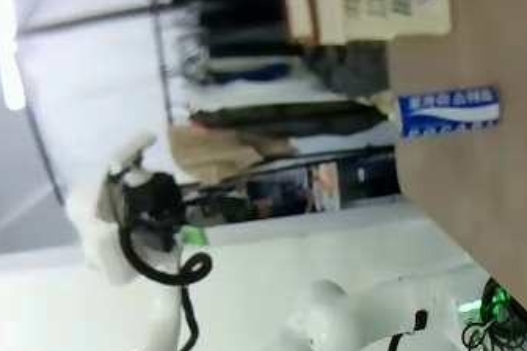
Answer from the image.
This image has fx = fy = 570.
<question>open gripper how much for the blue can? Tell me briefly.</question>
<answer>Roughly 49 millimetres.</answer>
